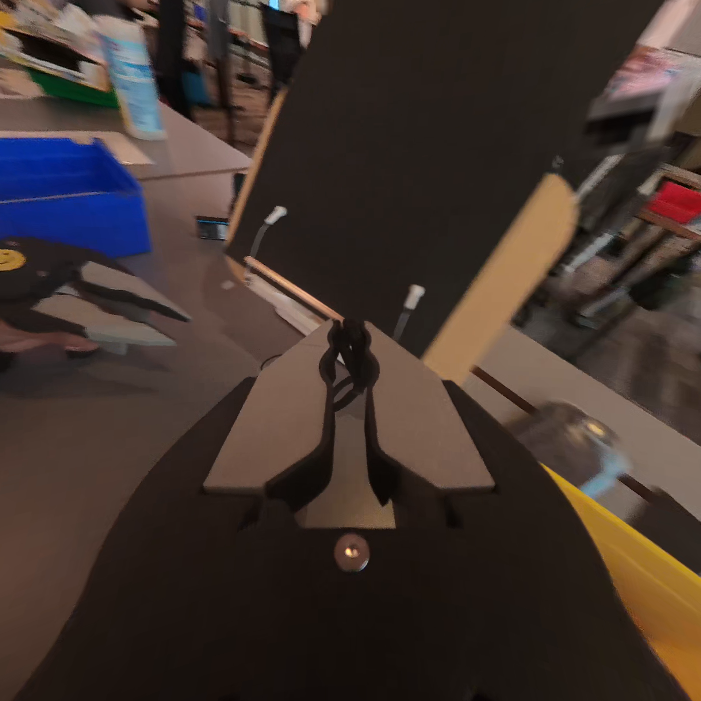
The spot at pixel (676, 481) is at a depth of 40.1 centimetres.
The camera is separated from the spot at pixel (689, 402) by 174.0 centimetres.
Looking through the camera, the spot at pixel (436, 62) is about 27.3 centimetres away.
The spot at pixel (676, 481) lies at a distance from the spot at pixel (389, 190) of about 53.9 centimetres.
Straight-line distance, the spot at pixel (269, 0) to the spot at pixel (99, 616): 590.6 centimetres.
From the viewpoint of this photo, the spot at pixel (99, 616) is 4.5 centimetres away.
